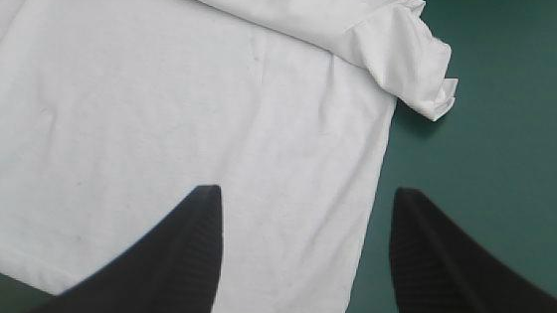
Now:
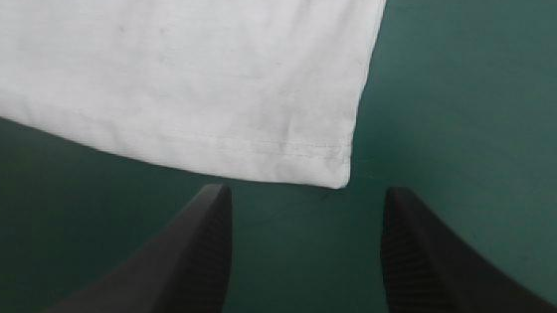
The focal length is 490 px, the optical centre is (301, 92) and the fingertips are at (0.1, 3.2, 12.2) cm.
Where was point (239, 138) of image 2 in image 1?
out of view
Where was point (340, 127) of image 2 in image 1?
out of view
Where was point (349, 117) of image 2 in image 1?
out of view
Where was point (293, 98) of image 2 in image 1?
[299, 311]
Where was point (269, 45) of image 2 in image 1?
[284, 271]
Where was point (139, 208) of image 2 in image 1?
out of view
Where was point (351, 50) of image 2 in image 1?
[339, 279]
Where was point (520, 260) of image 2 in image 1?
out of view
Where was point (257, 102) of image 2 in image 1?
[273, 312]
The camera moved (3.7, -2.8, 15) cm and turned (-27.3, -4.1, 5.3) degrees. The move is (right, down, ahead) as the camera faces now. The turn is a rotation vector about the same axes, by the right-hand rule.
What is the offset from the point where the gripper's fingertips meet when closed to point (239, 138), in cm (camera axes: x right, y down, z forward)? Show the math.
In image 1: out of view, so can't triangulate
Estimated depth ≈ 25.4 cm
Right of the camera = (x - centre x) × depth / focal length = (239 - 301) × 25.4 / 490 = -3.2 cm
Down from the camera = (y - centre y) × depth / focal length = (138 - 92) × 25.4 / 490 = 2.4 cm
Offset = (right, down, depth) - fingertips = (-3.2, 2.4, 25.4) - (0.1, 3.2, 12.2) = (-3.3, -0.8, 13.2) cm
Would closing now pinch that exact spot? no
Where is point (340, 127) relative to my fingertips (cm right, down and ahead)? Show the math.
In image 1: out of view, so can't triangulate
Estimated depth ≈ 24.7 cm
Right of the camera = (x - centre x) × depth / focal length = (340 - 301) × 24.7 / 490 = 2.0 cm
Down from the camera = (y - centre y) × depth / focal length = (127 - 92) × 24.7 / 490 = 1.8 cm
Offset = (right, down, depth) - fingertips = (2.0, 1.8, 24.7) - (0.1, 3.2, 12.2) = (1.9, -1.4, 12.5) cm
Would closing now pinch that exact spot? no
